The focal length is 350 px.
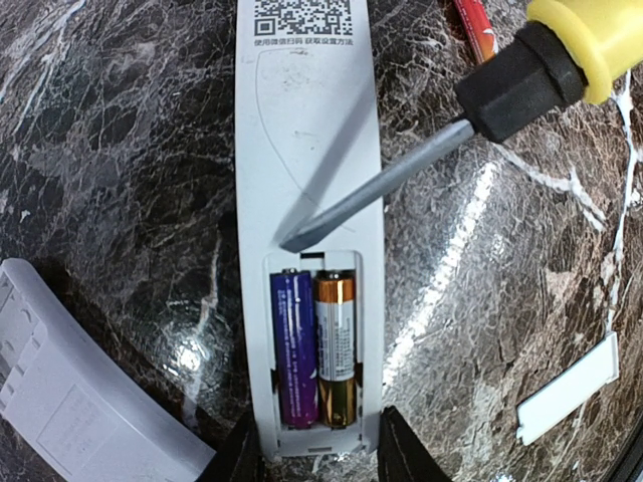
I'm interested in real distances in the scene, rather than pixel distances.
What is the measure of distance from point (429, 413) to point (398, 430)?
1.57 inches

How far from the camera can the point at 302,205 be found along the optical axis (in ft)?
0.263

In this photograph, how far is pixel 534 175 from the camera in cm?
10.9

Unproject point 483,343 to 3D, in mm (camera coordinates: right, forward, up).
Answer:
(60, 108, -36)

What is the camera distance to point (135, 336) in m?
0.100

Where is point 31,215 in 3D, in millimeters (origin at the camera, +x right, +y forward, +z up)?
(-102, 96, 10)

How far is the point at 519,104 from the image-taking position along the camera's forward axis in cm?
4.1

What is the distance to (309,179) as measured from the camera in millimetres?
80

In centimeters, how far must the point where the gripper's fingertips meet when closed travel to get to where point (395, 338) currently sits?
3.6

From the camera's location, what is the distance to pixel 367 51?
0.078 m

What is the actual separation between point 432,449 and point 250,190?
0.365ft

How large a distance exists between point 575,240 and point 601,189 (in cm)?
3.0

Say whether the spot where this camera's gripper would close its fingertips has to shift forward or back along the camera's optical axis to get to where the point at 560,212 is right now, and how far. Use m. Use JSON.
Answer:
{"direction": "forward", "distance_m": 0.017}

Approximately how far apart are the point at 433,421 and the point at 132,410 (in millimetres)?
101

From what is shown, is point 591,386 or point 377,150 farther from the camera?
point 591,386

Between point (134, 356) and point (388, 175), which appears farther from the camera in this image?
point (134, 356)

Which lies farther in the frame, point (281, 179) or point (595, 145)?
point (595, 145)

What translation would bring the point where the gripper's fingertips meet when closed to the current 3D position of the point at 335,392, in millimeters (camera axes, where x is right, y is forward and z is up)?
(3, -7, 14)

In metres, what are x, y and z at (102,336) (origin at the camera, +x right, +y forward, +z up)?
(-0.071, 0.099, -0.032)

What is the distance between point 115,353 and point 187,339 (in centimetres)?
2.8

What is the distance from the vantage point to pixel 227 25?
100 millimetres

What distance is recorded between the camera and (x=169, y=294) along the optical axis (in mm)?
100

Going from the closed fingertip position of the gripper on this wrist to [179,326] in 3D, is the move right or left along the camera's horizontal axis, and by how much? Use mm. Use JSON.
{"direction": "left", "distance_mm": 44}

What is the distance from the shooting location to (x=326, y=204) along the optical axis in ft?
0.264

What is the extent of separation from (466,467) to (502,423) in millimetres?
23
